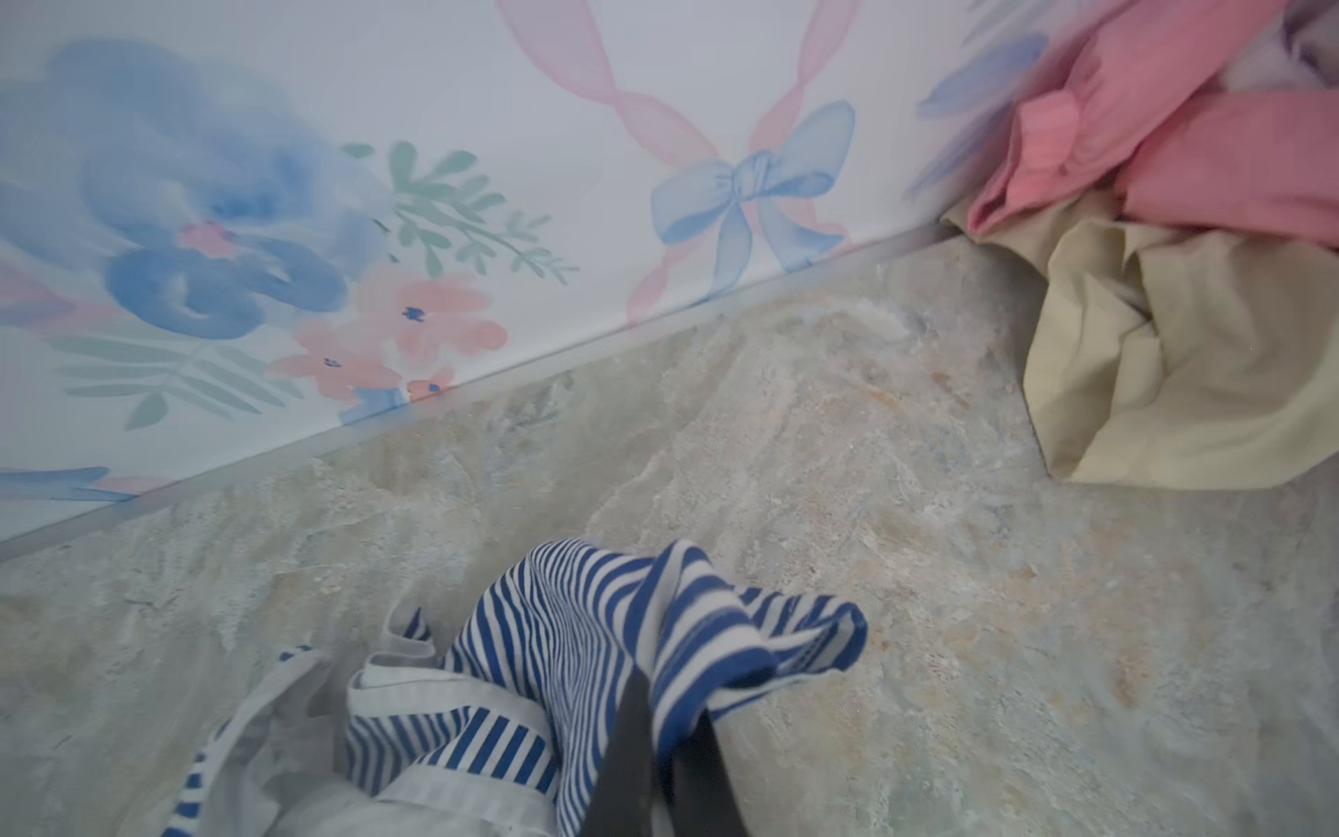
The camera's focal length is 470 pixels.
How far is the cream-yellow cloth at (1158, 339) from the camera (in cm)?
29.0
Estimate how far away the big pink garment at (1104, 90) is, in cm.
28.5
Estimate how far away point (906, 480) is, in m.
0.294
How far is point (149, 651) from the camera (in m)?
0.287
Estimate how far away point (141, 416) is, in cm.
30.3
